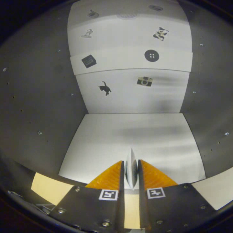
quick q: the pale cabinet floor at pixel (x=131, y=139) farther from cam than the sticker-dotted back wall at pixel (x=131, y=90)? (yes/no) no
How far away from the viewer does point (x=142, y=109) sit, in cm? 35.5 cm
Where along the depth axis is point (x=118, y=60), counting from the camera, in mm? 252 mm
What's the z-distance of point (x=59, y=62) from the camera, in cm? 20.8 cm
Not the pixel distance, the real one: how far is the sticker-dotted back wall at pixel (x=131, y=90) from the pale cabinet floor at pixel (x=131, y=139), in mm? 166 mm
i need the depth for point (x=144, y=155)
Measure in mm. 225 mm
